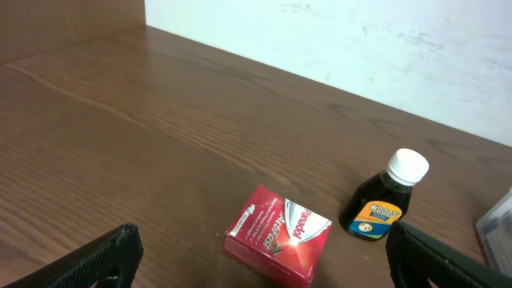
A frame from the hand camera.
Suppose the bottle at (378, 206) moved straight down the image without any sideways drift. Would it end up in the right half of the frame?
yes
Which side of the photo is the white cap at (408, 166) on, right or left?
right
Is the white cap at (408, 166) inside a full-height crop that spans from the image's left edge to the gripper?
no
